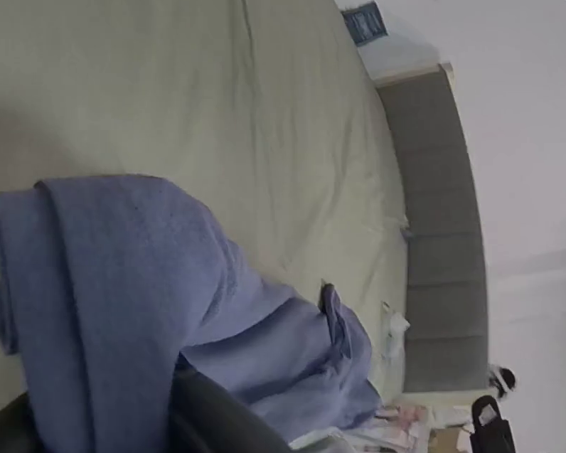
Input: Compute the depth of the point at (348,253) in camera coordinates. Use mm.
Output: around 685 mm
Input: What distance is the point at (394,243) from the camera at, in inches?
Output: around 45.8 in
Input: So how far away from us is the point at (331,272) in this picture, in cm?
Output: around 57.6 cm
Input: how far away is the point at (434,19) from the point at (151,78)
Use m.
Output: around 1.451 m
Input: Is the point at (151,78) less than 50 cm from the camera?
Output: yes
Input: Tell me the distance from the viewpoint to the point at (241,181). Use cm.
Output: around 32.8 cm
